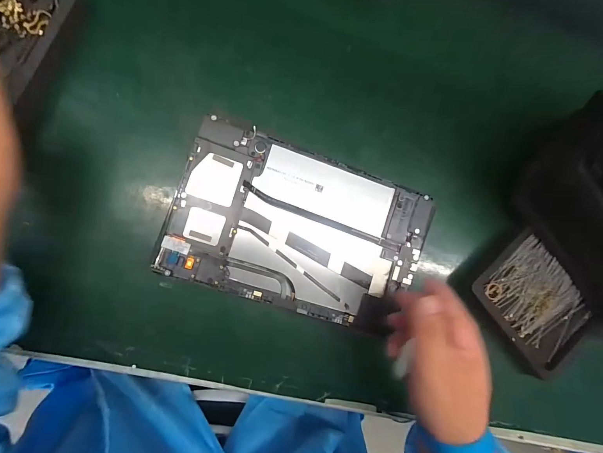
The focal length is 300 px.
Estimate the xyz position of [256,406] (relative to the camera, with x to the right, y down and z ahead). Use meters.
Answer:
(-0.045, 0.180, 0.299)

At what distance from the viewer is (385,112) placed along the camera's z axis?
479 millimetres

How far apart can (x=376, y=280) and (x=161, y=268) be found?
20.4cm

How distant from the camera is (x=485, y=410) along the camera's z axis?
22.0cm

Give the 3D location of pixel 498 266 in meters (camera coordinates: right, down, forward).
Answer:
(0.220, 0.045, 0.342)

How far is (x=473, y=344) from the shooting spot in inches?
8.88

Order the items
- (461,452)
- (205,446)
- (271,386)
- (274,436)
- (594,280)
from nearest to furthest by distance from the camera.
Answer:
(461,452) < (205,446) < (274,436) < (271,386) < (594,280)

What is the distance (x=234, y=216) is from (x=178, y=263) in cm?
6.5

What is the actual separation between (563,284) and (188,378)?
421 millimetres

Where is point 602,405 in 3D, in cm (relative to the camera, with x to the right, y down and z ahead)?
(47.7, 28.4, 48.7)

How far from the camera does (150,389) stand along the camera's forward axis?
30.8 cm

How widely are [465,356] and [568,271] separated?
0.232 m

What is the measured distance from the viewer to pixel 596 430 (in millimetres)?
501

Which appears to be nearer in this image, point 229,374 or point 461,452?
point 461,452

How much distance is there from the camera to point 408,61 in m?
0.446

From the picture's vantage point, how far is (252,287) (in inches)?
11.03

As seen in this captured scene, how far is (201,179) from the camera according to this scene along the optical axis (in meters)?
0.272

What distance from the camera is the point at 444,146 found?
422 millimetres

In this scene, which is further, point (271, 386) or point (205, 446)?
point (271, 386)

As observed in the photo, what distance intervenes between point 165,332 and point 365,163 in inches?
15.01

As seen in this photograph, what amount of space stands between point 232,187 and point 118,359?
19.4 centimetres

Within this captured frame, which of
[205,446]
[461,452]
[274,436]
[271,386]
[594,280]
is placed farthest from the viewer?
[594,280]

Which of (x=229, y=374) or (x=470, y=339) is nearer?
(x=470, y=339)
